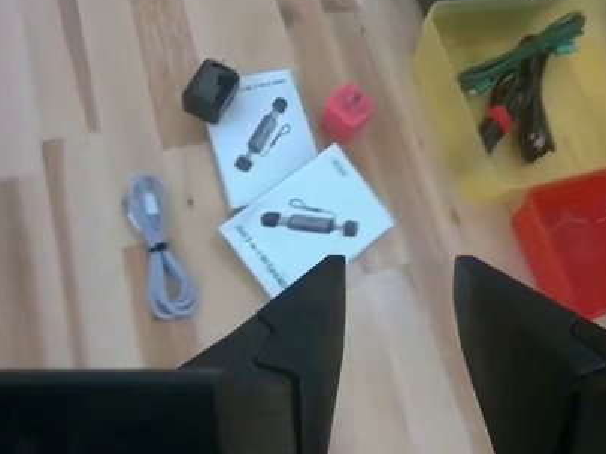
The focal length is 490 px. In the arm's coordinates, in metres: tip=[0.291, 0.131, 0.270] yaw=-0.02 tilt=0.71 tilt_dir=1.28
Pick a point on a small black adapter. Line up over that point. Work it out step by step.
Small black adapter: at (209, 91)
Going straight down, the gripper lands at: (284, 329)
Gap right in the image ≈ -0.071 m
Gap up in the image ≈ 0.176 m
Image right, in the arm's axes = (cos(yaw), sin(yaw)) = (cos(-0.02), sin(-0.02)) = (1.000, -0.020)
Image up, in the arm's axes = (-sin(yaw), cos(yaw)) = (0.020, 1.000)
Move = gap right * image right + gap up * image up = -0.071 * (1.000, -0.020) + 0.176 * (0.020, 1.000) = (-0.067, 0.177) m
Target = tip + move = (0.291, 0.131) + (-0.067, 0.177) = (0.224, 0.308) m
Distance to move = sqrt((-0.067)^2 + 0.177^2) = 0.189 m
Lined up before the move (within 0.02 m)? 0.189 >= 0.02, so no
